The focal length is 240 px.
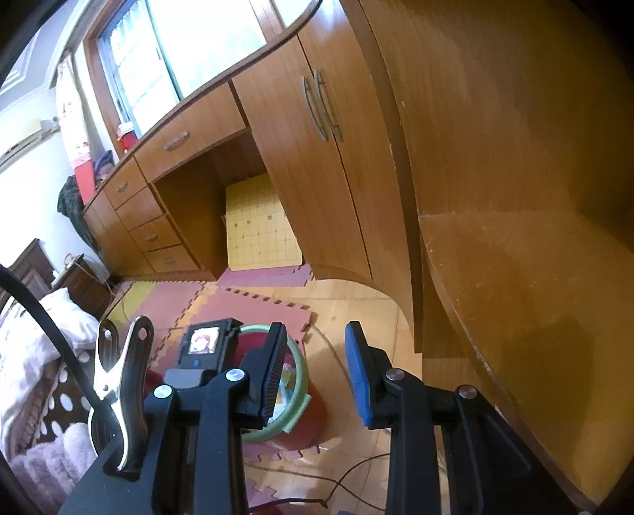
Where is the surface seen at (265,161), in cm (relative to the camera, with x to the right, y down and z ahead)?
(-15.0, -30.6, 66.0)

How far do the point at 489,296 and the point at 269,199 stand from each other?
3.532ft

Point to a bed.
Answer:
(36, 357)

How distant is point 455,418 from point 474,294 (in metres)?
0.122

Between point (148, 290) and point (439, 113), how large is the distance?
184.4 cm

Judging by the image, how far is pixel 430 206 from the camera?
0.249m

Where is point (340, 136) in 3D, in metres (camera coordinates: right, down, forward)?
(0.047, -0.256, 0.434)

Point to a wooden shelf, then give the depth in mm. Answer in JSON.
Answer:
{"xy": [515, 301], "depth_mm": 136}

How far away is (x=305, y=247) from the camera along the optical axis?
32.90 inches

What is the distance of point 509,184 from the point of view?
0.193 meters

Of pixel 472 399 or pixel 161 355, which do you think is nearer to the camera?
pixel 472 399

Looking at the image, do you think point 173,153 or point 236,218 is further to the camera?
point 236,218

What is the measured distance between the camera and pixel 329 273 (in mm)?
908

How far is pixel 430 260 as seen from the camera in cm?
20.5

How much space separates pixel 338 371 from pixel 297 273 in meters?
0.504

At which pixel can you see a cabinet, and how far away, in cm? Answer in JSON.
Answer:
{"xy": [309, 159], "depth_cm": 56.1}

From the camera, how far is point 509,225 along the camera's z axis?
0.197 meters

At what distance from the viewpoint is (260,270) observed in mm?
1134

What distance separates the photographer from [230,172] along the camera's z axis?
118.4 centimetres

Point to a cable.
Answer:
[349,472]
